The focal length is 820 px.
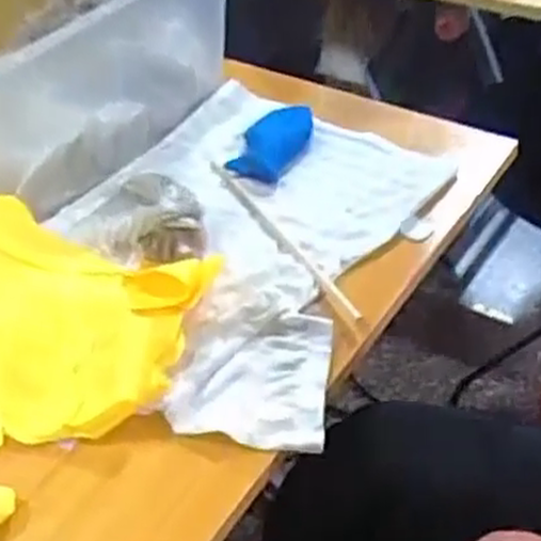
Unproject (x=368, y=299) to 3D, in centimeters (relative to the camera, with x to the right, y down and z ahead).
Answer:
(7.1, 2.2, 58.8)

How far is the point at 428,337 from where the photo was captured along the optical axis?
3.947ft

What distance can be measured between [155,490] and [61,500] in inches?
2.16

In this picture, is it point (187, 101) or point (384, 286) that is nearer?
point (384, 286)

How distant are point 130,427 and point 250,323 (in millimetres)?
106

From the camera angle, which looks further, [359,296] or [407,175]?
[407,175]

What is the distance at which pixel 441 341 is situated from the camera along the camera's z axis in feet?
3.958

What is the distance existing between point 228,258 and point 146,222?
0.218 feet

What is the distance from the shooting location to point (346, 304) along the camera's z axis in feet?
1.834

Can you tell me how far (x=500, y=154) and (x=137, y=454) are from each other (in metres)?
0.387

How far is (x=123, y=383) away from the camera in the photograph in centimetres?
51.7

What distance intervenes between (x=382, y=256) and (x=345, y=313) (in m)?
0.062

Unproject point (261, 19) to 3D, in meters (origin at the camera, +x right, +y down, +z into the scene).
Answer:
(-0.009, -0.294, 1.000)

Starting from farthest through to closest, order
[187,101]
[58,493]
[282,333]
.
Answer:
[187,101] > [282,333] > [58,493]

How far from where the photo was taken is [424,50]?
3.345 feet

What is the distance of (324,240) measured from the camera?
0.600 meters

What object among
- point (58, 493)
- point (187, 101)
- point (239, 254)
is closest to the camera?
point (58, 493)

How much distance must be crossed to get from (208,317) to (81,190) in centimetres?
17.6

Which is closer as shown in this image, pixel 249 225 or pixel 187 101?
pixel 249 225

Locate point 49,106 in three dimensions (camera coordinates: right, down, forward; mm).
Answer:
(-184, -135, 707)

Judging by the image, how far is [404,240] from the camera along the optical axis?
0.606 meters

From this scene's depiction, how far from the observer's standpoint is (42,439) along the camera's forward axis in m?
0.504

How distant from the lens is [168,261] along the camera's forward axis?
0.602 metres
